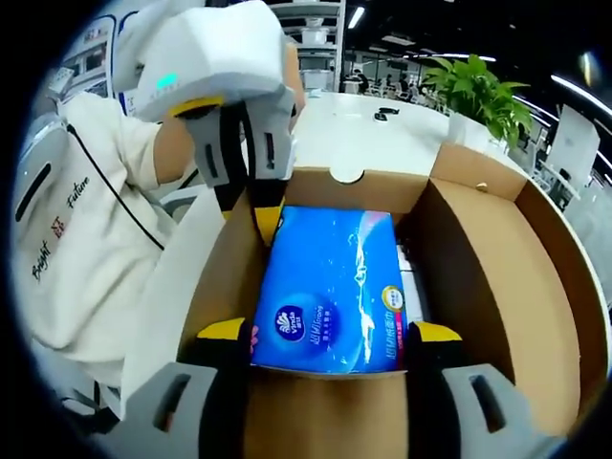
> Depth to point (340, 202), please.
17.3 centimeters
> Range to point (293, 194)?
17.0 centimeters
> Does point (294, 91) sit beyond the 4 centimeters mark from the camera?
yep
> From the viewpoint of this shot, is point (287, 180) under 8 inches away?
yep
